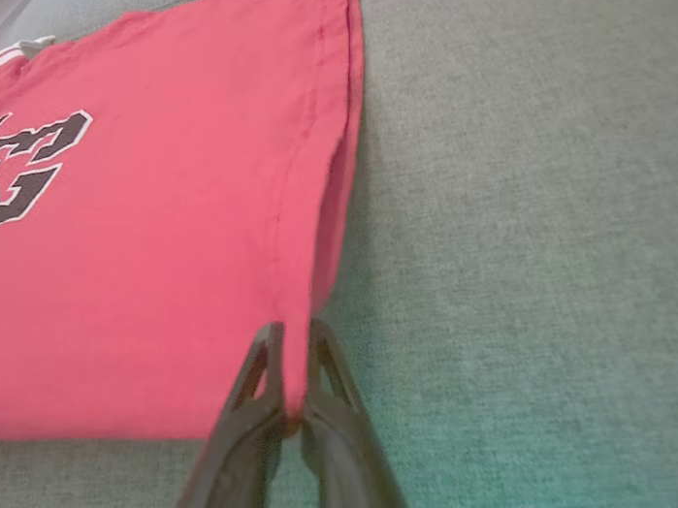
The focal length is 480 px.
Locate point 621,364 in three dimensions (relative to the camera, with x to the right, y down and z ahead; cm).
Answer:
(6.9, 2.7, 12.2)

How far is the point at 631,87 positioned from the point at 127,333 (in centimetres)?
19.0

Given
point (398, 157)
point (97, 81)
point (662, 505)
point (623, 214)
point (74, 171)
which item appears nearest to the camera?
point (662, 505)

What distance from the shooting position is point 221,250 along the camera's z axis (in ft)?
0.508

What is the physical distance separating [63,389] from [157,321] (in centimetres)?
3.5

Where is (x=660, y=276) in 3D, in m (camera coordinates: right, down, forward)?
(0.084, 0.006, 0.134)

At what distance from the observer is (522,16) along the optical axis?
22.6cm

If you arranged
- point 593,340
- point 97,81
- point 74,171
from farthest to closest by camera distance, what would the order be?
1. point 97,81
2. point 74,171
3. point 593,340

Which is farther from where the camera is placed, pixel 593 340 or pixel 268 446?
pixel 593 340

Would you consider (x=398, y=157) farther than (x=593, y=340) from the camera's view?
Yes

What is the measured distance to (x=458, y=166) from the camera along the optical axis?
0.563ft

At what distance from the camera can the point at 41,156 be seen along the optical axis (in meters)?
0.232

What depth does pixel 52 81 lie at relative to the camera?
306 millimetres

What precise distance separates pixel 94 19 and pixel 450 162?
1.746 feet

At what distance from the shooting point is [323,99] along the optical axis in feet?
0.650

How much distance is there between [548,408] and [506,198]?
6.8 cm

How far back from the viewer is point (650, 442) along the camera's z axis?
0.363 feet

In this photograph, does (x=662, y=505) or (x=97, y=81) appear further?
(x=97, y=81)

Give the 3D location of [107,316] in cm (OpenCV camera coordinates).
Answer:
(-7.5, 2.0, 14.8)

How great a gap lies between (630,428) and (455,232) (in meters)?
0.070

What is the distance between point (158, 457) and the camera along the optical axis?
12.8 centimetres

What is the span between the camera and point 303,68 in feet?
0.728

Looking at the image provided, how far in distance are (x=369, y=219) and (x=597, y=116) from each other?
8.5 cm
